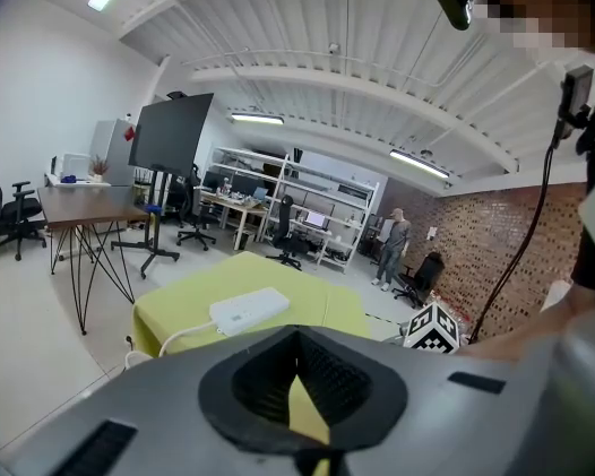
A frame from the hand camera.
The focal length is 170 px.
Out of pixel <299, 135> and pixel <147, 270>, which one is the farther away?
Pixel <299, 135>

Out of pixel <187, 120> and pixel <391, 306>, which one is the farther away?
Pixel <391, 306>

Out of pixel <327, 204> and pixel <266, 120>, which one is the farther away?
Pixel <327, 204>

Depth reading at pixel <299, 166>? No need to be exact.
11ft

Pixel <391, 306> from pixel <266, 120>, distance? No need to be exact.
14ft

